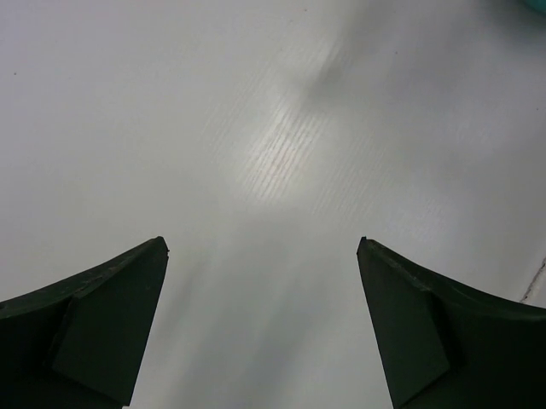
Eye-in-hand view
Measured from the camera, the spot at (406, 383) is 97 mm away.
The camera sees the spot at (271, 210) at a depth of 325 mm.
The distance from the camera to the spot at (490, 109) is 333 mm.
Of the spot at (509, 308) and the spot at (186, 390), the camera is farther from the spot at (186, 390).
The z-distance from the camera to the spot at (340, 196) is 327 mm.
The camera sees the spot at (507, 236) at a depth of 332 mm.
